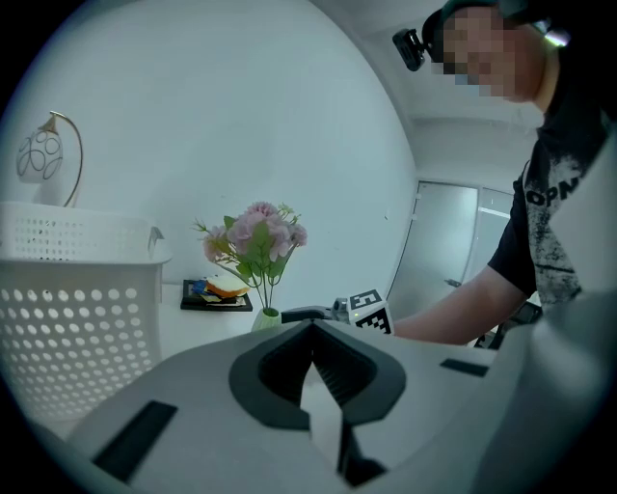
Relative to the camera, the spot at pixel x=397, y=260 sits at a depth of 1906mm.
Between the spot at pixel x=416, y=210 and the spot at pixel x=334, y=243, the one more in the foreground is the spot at pixel x=334, y=243.
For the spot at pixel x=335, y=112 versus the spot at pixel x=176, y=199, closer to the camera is the spot at pixel x=176, y=199.
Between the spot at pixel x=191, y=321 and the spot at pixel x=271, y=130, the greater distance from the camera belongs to the spot at pixel x=271, y=130.
